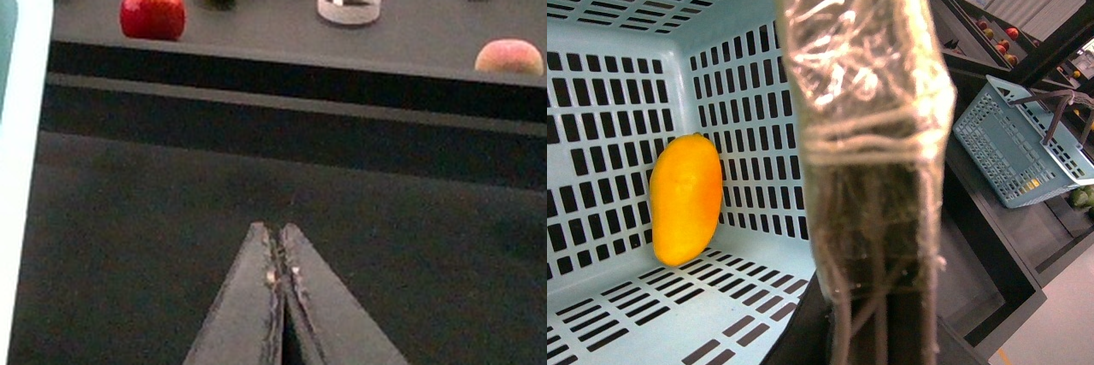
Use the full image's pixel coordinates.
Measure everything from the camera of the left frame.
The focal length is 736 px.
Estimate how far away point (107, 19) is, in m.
1.123
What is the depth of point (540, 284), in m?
0.651
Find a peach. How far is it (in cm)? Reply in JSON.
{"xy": [507, 58], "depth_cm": 90.3}
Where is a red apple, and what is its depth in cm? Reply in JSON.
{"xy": [155, 10], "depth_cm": 103.1}
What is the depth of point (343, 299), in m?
0.080
